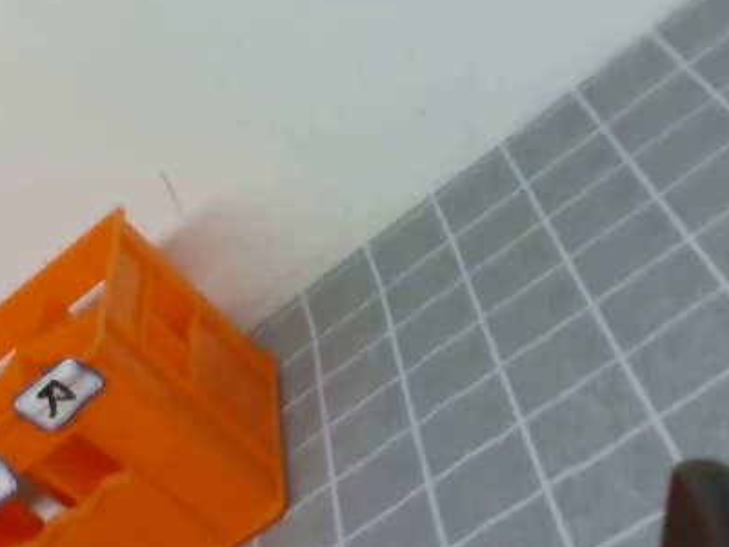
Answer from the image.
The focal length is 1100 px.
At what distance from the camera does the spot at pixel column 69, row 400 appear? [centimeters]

About 48.6cm.

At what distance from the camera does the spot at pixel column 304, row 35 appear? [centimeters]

About 60.9cm.

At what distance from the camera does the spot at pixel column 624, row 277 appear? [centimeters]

About 51.0cm.

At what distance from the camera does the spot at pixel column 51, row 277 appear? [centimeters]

About 60.4cm.

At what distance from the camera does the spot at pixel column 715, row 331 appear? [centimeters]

About 45.4cm.

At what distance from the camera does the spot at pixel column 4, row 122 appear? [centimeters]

About 60.7cm.

